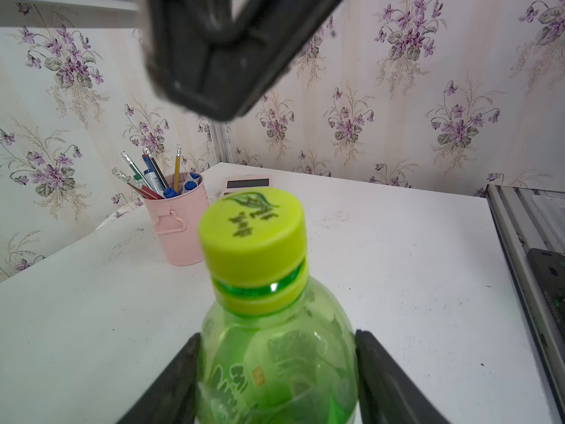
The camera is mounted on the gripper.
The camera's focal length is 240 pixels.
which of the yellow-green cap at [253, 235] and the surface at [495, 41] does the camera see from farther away surface at [495, 41]
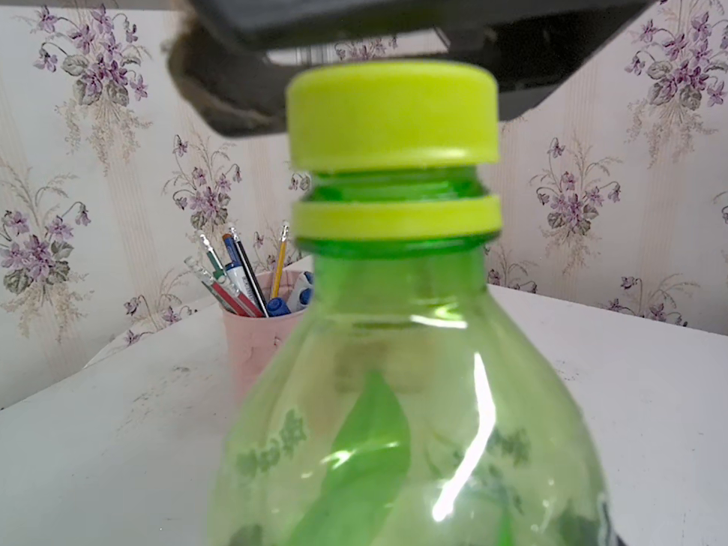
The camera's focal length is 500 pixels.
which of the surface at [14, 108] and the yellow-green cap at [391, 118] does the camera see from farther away surface at [14, 108]
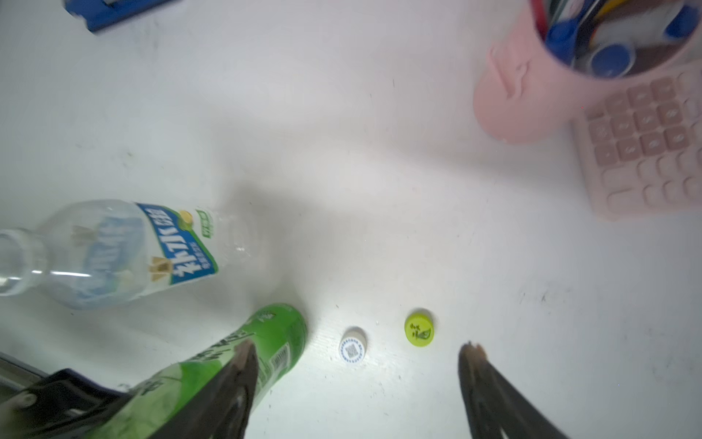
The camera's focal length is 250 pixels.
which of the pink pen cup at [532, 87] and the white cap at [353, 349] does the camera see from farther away white cap
